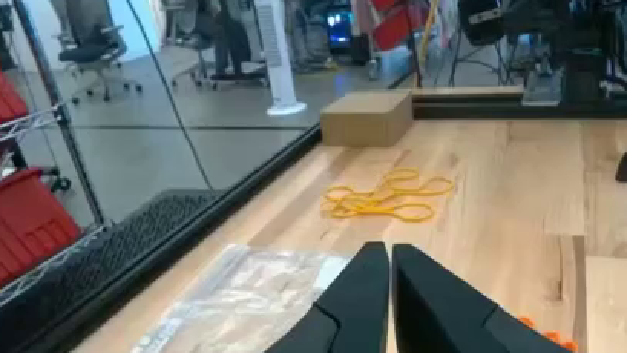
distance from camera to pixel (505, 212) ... 47.2 cm
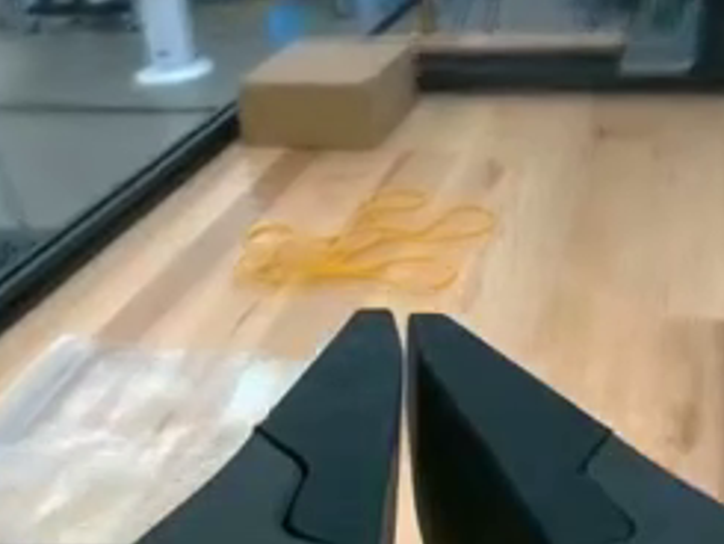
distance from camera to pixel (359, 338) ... 9.5 cm
